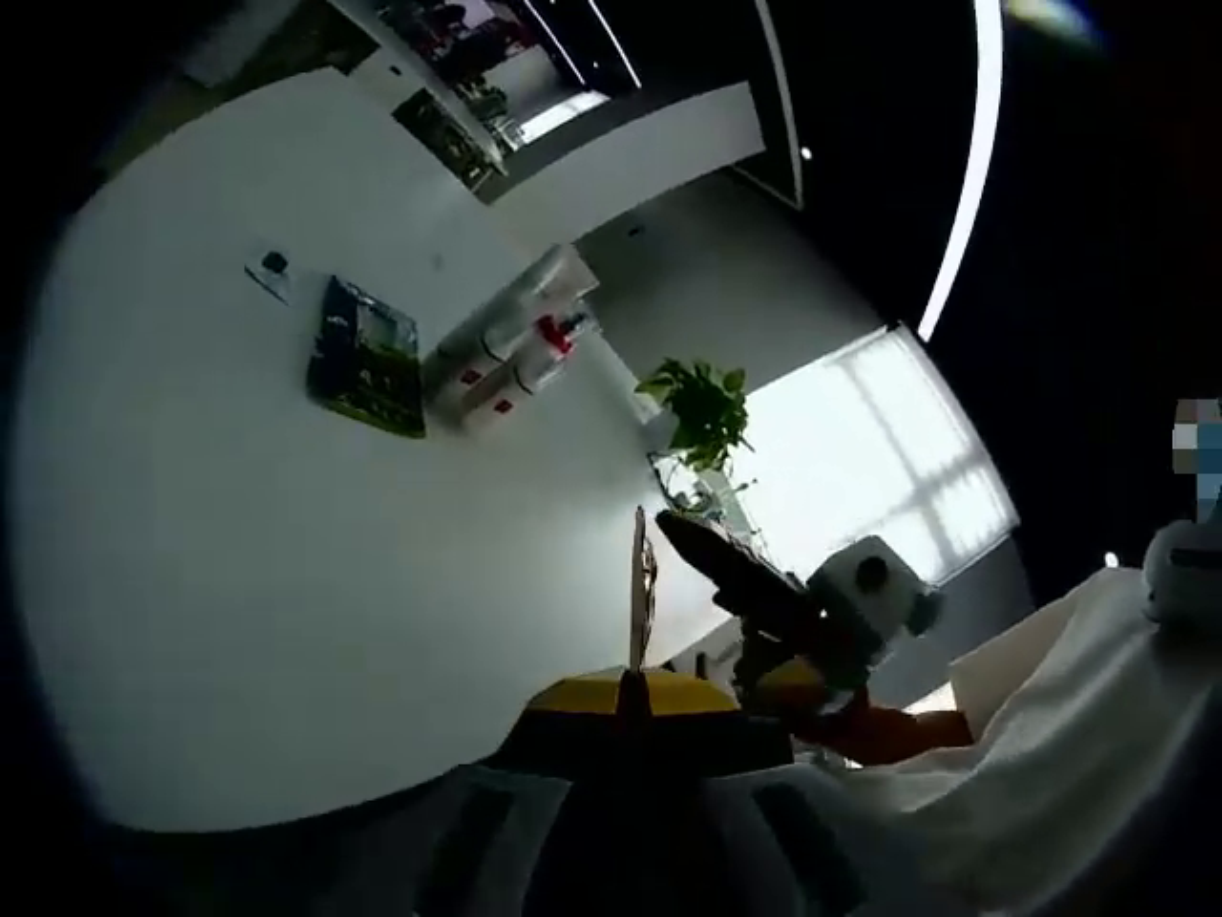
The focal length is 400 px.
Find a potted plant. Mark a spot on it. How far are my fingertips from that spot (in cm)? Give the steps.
Where the fingertips would meet: pixel (621, 637), depth: about 12.4 cm
Potted plant: pixel (701, 425), depth: about 119.0 cm
Ahead = object depth - fingertip depth = 119.0 - 12.4 = 106.6 cm
Right of the fingertips: about 22.0 cm
Down from the fingertips: about -22.0 cm
Straight-line distance = sqrt(ahead^2 + right^2 + down^2) = sqrt(106.6^2 + 22.0^2 + (-22.0)^2) = 111.0 cm
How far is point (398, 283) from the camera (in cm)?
36.0
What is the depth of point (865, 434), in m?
2.371
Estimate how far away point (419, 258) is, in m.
0.427
